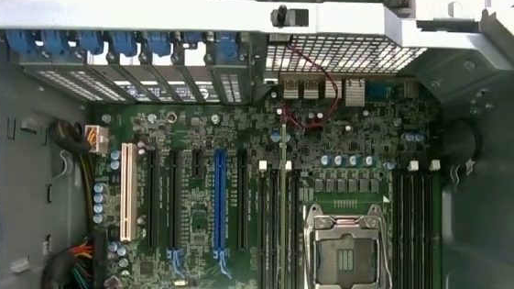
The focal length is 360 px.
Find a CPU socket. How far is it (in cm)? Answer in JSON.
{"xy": [347, 268], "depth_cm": 33.2}
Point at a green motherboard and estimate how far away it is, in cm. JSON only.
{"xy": [231, 181], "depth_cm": 33.4}
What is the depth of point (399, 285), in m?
0.333
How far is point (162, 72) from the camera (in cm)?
24.1
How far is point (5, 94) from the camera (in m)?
0.222
